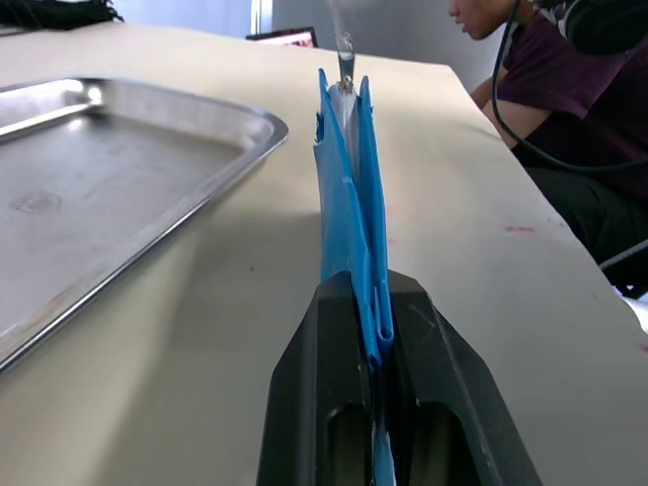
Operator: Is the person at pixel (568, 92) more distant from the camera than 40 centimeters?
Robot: Yes.
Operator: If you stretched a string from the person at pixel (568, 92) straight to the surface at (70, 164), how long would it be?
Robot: 78.8 centimeters.
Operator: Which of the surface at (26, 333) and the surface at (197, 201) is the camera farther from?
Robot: The surface at (197, 201).
